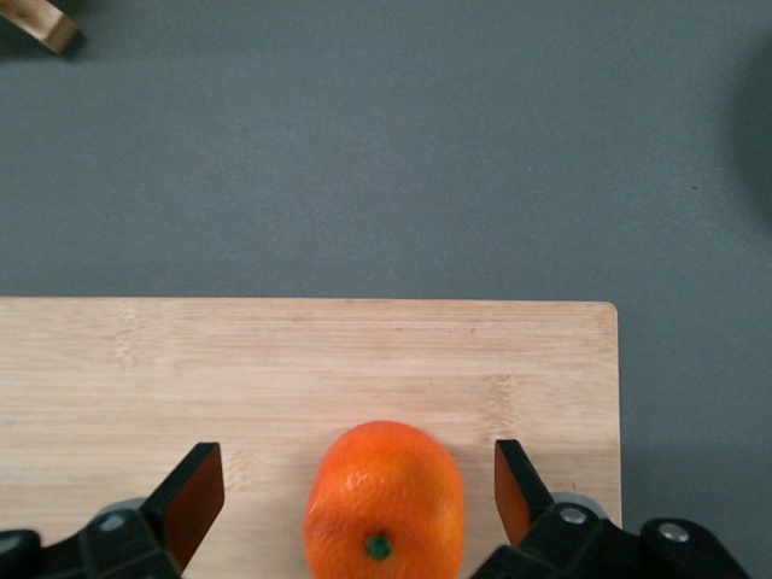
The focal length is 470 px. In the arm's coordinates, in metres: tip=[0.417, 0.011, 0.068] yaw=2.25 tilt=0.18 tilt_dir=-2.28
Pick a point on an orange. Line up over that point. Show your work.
Orange: at (386, 507)
Going straight down, the gripper lands at: (361, 468)
Gap right in the picture ≈ 0.010 m
Gap up in the picture ≈ -0.012 m
Picture right, in the arm's axes = (cos(yaw), sin(yaw)) = (cos(2.25), sin(2.25)) = (-0.628, 0.778)
Picture up, in the arm's axes = (-sin(yaw), cos(yaw)) = (-0.778, -0.628)
Move = gap right × picture right + gap up × picture up = 0.010 × (-0.628, 0.778) + (-0.012) × (-0.778, -0.628) = (0.003, 0.015) m
New position = tip + move = (0.417, 0.011) + (0.003, 0.015) = (0.420, 0.026) m
Length of the move = √(0.003² + 0.015²) = 0.015 m
Lined up to begin with (within 0.02 m)? 0.015 < 0.02, so yes
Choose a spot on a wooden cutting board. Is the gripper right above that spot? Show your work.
Wooden cutting board: at (302, 362)
Going straight down, the gripper lands at: (361, 468)
Gap right in the picture ≈ -0.033 m
Gap up in the picture ≈ 0.036 m
Picture right, in the arm's axes = (cos(yaw), sin(yaw)) = (cos(2.25), sin(2.25)) = (-0.628, 0.778)
Picture up, in the arm's axes = (-sin(yaw), cos(yaw)) = (-0.778, -0.628)
Move = gap right × picture right + gap up × picture up = -0.033 × (-0.628, 0.778) + 0.036 × (-0.778, -0.628) = (-0.007, -0.048) m
New position = tip + move = (0.417, 0.011) + (-0.007, -0.048) = (0.410, -0.037) m
Length of the move = √((-0.007)² + (-0.048)²) = 0.049 m
Lined up (within 0.02 m)? 0.049 ≥ 0.02, so no
